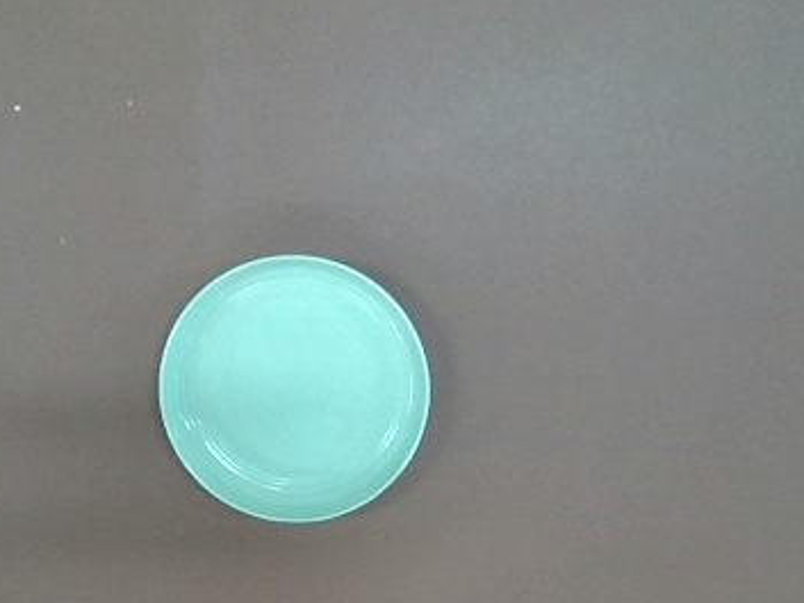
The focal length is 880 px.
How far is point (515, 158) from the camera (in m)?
0.627
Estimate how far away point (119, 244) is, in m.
0.649
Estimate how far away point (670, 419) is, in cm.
66.3
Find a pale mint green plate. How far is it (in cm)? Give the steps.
Pixel: (292, 374)
Opposite edges: (160, 389), (429, 389)
Apparent span = 429 − 160 = 269 px
Actual span ≈ 19.7 cm
Distance = focal length × actual span ÷ apparent span = 880 × 19.7 ÷ 269 = 64.4 cm
